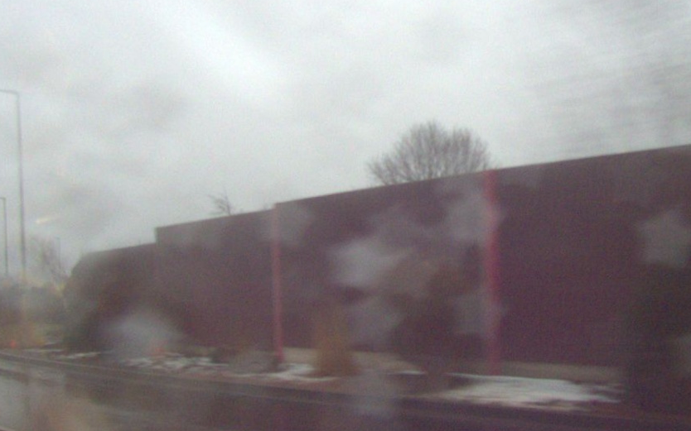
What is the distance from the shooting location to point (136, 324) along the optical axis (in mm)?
20144

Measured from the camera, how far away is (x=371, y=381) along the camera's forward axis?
1309 cm

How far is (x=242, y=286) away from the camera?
61.7 ft

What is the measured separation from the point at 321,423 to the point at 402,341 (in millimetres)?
4618

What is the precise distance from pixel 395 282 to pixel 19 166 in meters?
18.6

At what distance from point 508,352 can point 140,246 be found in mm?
13319

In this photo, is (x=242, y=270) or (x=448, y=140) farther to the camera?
(x=448, y=140)

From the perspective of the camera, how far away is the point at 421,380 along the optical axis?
43.2 feet

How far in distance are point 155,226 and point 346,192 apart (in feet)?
27.0

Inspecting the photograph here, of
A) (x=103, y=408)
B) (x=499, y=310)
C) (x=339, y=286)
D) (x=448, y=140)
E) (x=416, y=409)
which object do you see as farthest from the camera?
(x=448, y=140)

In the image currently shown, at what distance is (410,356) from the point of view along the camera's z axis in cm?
1224

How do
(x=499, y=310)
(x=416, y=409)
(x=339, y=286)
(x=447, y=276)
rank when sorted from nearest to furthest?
(x=416, y=409) → (x=447, y=276) → (x=499, y=310) → (x=339, y=286)

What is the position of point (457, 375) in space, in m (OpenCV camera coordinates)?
(1.87, 2.59, 13.48)

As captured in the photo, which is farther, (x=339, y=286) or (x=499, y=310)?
(x=339, y=286)

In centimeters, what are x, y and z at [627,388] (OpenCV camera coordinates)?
(367, 217, 1033)

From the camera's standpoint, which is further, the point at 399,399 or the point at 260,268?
the point at 260,268

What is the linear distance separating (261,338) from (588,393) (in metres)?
9.38

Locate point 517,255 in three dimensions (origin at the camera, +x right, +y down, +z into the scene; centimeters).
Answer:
(268, 60, 1268)

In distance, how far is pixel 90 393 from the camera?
2262cm

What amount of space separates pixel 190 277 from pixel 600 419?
45.2 ft

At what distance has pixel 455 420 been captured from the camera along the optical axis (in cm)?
1020

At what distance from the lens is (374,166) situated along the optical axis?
2489 inches

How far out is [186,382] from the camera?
15.2 meters
